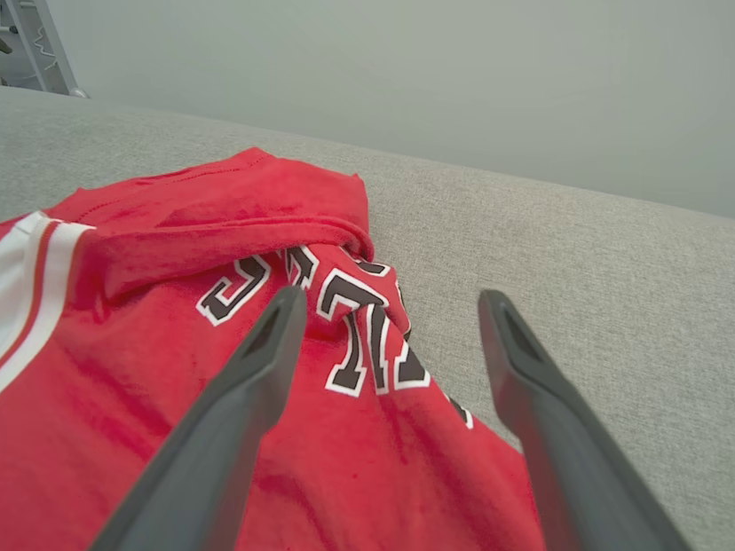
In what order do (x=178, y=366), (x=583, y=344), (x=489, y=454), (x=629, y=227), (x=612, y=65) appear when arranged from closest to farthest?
(x=489, y=454)
(x=178, y=366)
(x=583, y=344)
(x=629, y=227)
(x=612, y=65)

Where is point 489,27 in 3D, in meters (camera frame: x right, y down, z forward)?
(0.135, -0.276, 0.469)

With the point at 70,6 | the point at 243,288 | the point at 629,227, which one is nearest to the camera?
the point at 243,288

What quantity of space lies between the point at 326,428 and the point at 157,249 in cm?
10.1

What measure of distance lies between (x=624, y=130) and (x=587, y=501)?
0.54 metres

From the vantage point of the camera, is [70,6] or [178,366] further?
[70,6]

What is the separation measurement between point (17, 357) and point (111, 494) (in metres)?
0.08

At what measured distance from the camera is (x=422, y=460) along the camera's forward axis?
0.463 feet

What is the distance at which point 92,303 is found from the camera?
0.20 meters

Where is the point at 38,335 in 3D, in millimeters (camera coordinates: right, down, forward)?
(-145, 27, 193)

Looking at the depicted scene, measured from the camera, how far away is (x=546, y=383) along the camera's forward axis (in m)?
0.08

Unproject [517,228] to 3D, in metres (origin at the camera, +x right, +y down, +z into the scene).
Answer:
(0.101, -0.032, 0.293)

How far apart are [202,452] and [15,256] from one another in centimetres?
17.5

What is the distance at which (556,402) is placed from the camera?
76mm

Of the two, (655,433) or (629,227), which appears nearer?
(655,433)

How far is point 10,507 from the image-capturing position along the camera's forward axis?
0.478 feet

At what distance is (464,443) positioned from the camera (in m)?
0.14

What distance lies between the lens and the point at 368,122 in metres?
0.59

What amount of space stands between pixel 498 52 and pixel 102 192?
17.04 inches

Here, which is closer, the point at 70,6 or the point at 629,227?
the point at 629,227

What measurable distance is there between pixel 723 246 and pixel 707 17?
0.862 ft

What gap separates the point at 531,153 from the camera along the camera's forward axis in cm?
54.5

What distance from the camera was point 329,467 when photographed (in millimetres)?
145
